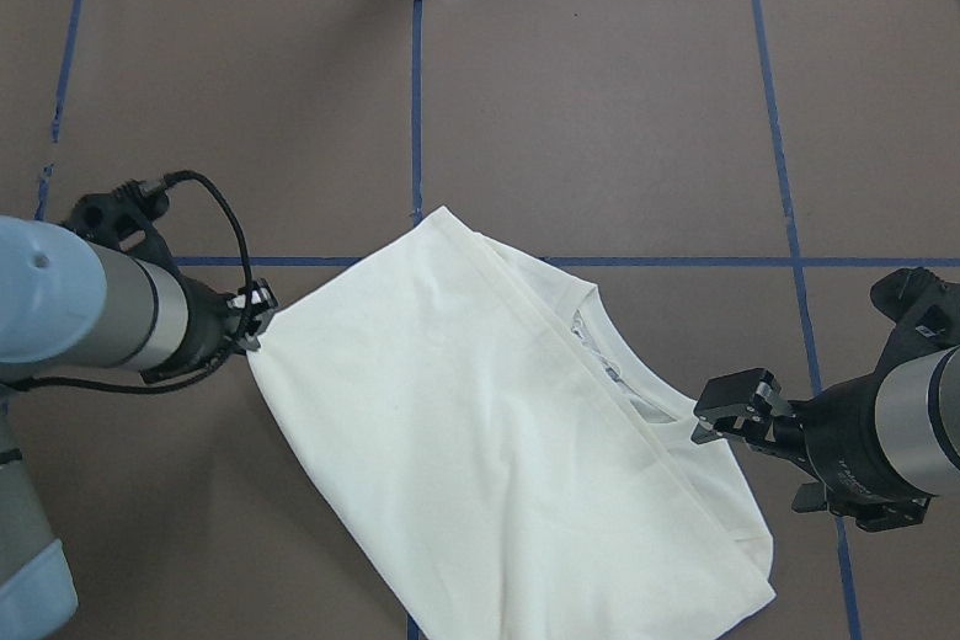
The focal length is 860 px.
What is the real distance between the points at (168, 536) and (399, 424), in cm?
23.7
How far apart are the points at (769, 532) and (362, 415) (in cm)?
39.1
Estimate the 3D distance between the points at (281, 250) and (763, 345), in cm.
50.4
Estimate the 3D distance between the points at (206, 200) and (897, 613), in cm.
79.5
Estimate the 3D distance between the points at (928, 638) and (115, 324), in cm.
73.3
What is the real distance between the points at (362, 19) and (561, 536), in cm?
64.1
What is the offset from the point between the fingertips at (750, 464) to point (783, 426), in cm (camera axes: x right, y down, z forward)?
-1.4, -3.5, -9.7
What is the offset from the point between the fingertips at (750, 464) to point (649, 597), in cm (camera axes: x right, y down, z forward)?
-4.5, 13.2, 12.2
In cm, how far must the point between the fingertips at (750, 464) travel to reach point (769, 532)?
18.8
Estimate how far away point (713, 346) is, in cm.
86.7
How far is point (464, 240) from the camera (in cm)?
89.3
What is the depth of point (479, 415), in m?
0.829
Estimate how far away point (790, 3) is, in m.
1.024
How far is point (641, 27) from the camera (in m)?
1.016
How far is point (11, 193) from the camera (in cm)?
92.8
